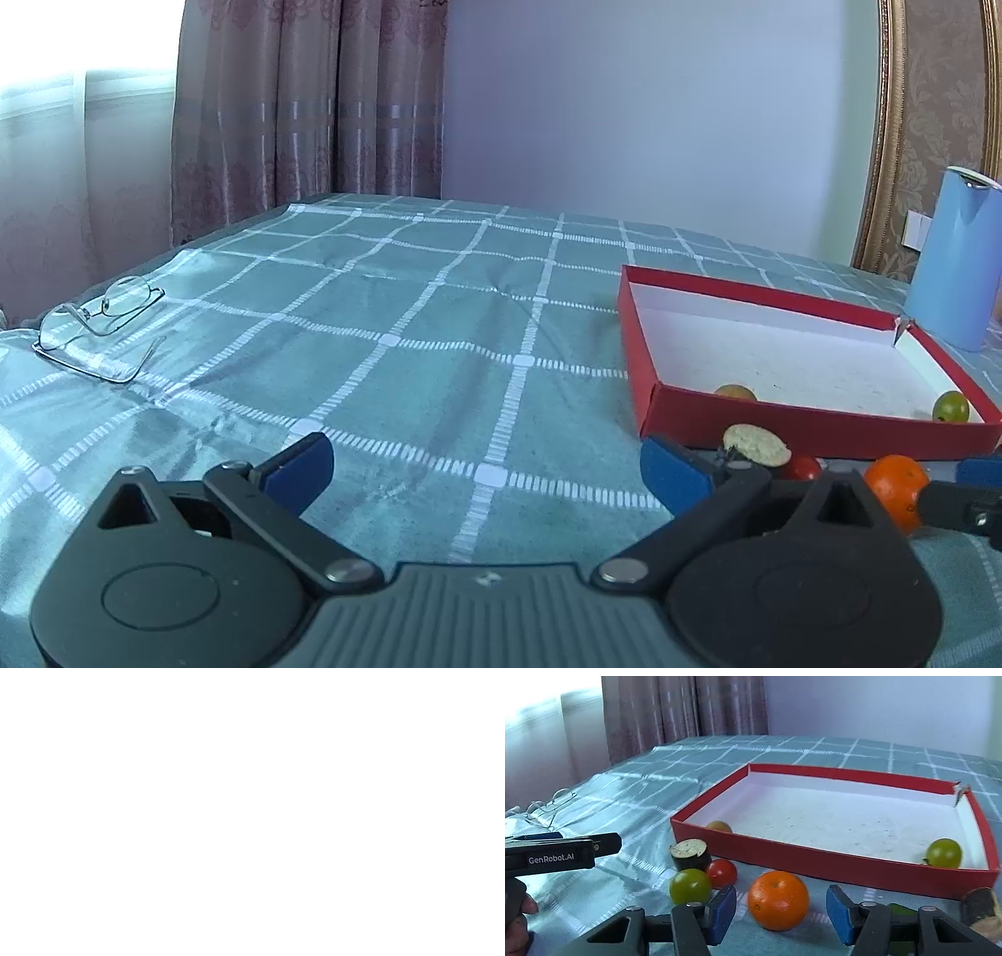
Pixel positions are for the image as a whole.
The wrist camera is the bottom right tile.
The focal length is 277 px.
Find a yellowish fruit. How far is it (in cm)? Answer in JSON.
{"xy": [719, 826], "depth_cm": 26.3}
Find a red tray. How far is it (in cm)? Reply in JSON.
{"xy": [858, 865], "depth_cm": 20.7}
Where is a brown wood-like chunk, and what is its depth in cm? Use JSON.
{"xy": [985, 913], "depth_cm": 13.9}
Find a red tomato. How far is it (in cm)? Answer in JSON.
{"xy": [721, 874], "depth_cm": 21.7}
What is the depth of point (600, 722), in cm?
87.8
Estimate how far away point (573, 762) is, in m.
0.837
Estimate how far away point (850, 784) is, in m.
0.369
